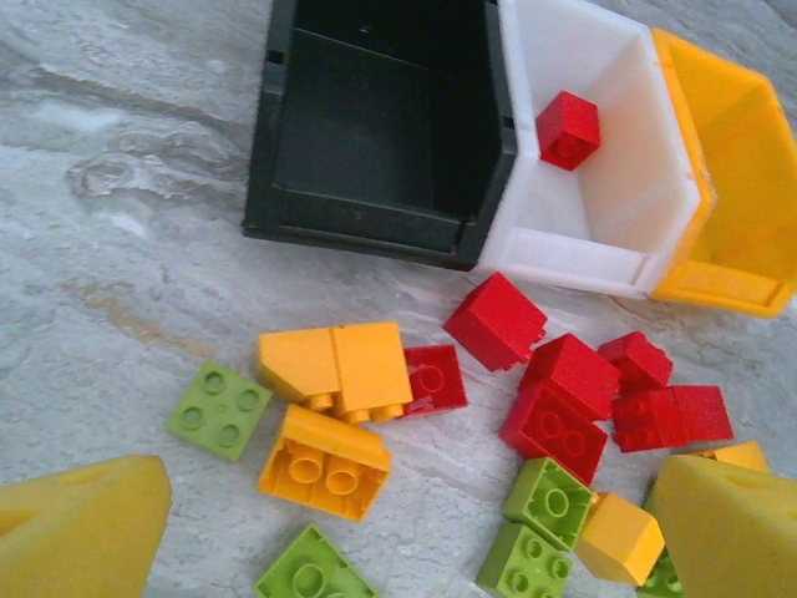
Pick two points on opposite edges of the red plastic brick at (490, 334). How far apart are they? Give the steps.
Physical span ≈ 4.1 cm
Edge pixels: (472, 353), (525, 299)
Apparent span = sqrt((525 - 472)^2 + (353 - 299)^2) = 76 px
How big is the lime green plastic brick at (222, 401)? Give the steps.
Physical span ≈ 3.1 cm
Edge pixels: (201, 444), (237, 374)
Apparent span = sqrt((237 - 201)^2 + (444 - 374)^2) = 79 px
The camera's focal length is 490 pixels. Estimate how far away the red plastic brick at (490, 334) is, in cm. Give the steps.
Depth = focal length * physical span / apparent span = 490 * 4.1 / 76 = 26.4 cm
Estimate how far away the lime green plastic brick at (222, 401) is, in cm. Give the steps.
Depth = focal length * physical span / apparent span = 490 * 3.1 / 79 = 19.2 cm
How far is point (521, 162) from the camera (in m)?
0.237
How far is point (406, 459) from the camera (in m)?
0.240
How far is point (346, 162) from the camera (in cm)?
28.9
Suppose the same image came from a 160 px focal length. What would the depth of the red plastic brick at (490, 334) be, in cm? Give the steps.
Depth = focal length * physical span / apparent span = 160 * 4.1 / 76 = 8.6 cm
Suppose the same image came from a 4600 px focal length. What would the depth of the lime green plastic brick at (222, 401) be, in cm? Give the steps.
Depth = focal length * physical span / apparent span = 4600 * 3.1 / 79 = 180.5 cm
